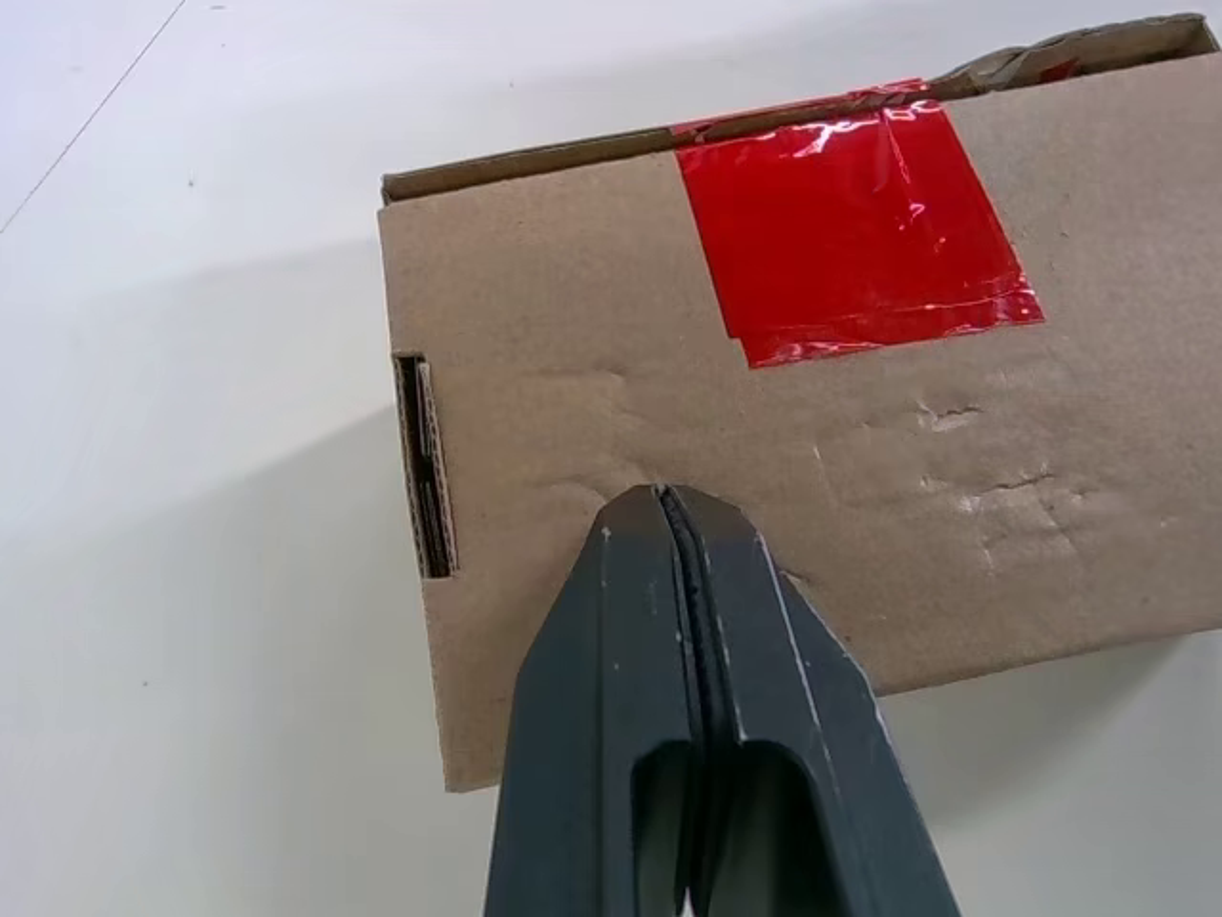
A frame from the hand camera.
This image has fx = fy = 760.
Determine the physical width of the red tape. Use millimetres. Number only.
45
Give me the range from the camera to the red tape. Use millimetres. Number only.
114
